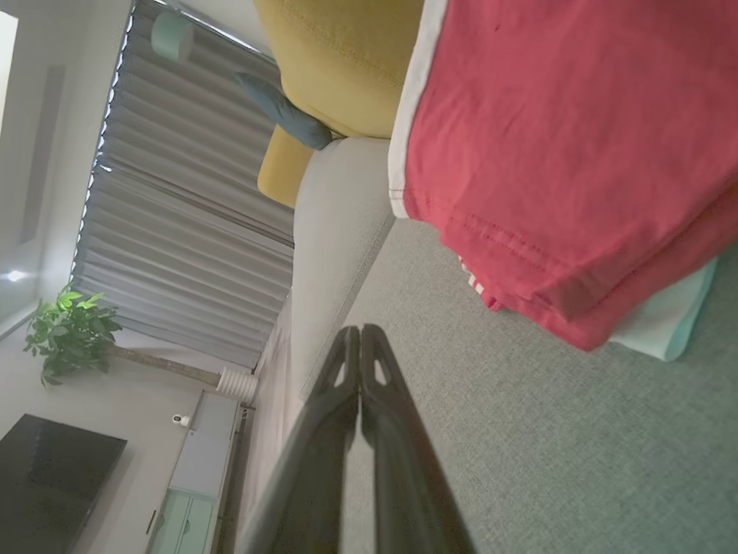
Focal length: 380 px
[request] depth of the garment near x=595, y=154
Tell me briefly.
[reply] 0.13 metres.
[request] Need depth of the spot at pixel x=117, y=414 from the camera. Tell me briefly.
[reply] 2.90 metres, roughly.
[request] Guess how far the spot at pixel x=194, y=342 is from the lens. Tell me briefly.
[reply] The depth is 4.17 metres.
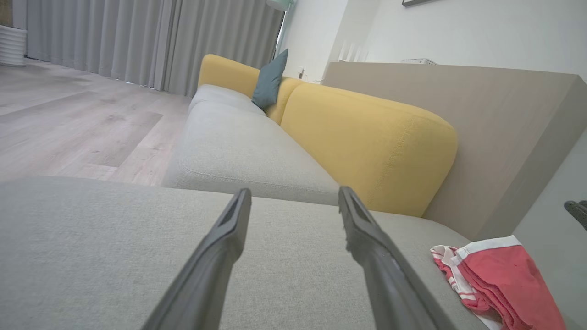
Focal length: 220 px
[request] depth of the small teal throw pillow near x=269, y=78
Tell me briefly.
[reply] 1.84 metres.
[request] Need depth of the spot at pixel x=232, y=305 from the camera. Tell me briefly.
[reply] 0.23 metres, roughly.
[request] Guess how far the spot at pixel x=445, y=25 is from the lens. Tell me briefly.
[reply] The depth is 1.21 metres.
